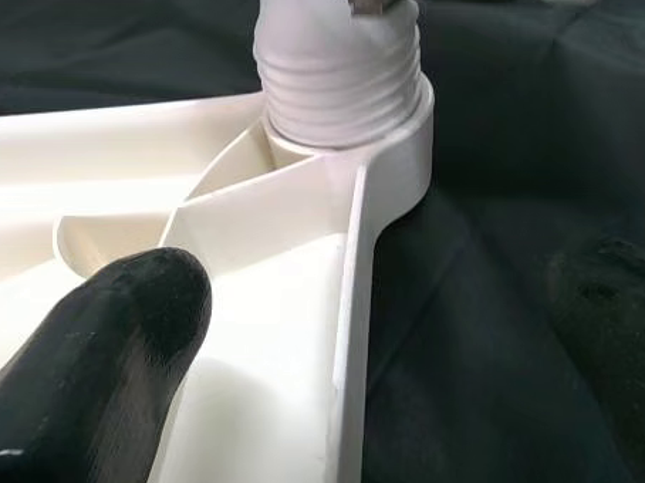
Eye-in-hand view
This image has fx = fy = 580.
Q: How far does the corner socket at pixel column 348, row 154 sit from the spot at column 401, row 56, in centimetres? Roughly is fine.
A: 4 cm
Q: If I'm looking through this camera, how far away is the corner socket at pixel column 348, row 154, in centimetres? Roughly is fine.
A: 20 cm
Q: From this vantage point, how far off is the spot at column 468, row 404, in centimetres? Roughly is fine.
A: 17 cm
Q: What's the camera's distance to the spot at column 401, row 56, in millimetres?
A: 188 mm
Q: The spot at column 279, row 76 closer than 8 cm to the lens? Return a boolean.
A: false
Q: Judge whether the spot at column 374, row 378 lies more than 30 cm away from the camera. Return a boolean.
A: false
